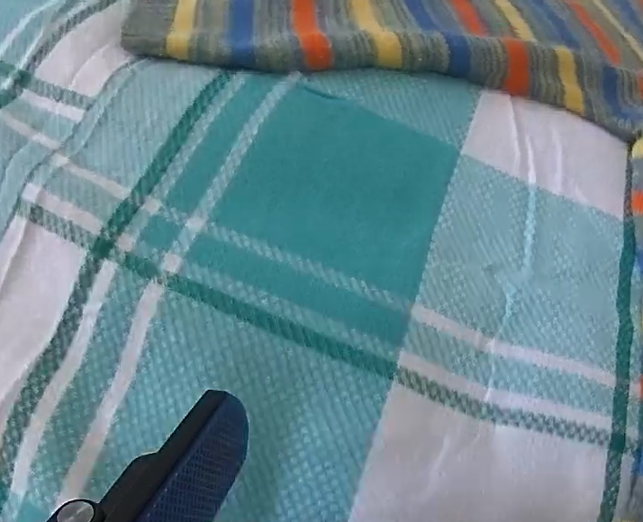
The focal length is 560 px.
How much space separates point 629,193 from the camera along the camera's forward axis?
0.672 feet

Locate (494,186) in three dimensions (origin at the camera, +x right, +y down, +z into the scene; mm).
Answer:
(64, -28, 197)

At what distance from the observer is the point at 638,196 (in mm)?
199

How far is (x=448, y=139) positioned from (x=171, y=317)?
0.12m

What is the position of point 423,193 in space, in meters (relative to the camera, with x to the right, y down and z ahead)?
(0.035, -0.023, 0.190)

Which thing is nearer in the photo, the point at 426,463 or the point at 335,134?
the point at 426,463

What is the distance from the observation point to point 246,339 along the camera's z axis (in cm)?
15.6

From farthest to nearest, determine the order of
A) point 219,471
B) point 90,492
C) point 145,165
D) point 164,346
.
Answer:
point 145,165
point 164,346
point 90,492
point 219,471

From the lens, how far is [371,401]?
15.2cm

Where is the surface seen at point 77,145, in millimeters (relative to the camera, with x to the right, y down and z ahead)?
(-86, -37, 177)

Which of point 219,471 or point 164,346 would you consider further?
point 164,346

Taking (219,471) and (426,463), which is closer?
(219,471)

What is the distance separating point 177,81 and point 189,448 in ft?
0.48

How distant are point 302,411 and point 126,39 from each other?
0.15 metres

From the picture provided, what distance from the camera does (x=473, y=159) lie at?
201mm

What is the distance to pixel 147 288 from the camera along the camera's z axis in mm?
158

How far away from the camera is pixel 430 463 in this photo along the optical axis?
145mm

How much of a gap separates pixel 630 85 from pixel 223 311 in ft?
0.69

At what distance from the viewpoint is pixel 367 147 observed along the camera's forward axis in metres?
0.20

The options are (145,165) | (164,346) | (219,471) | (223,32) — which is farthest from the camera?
(223,32)

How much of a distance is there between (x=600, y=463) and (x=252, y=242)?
0.417ft

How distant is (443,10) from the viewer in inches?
9.06

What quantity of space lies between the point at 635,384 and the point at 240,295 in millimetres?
131
